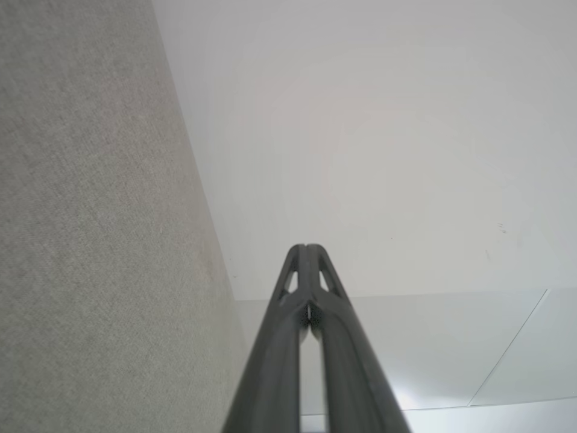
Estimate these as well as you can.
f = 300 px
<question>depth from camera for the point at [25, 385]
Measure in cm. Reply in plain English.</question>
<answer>The camera sees the point at [25, 385] at a depth of 15.8 cm.</answer>
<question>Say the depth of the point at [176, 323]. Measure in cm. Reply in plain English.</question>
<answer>From the lens, the point at [176, 323] is about 31.5 cm away.</answer>
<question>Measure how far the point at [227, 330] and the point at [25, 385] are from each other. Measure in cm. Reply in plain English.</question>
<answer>Going straight from the point at [227, 330] to the point at [25, 385] covers 37.6 cm.</answer>
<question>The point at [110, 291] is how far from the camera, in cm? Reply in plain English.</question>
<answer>The point at [110, 291] has a depth from the camera of 21.9 cm.</answer>
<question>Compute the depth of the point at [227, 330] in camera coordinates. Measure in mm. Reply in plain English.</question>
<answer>Along the camera's viewing axis, the point at [227, 330] is 517 mm out.</answer>
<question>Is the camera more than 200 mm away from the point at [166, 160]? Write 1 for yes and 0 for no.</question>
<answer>1</answer>
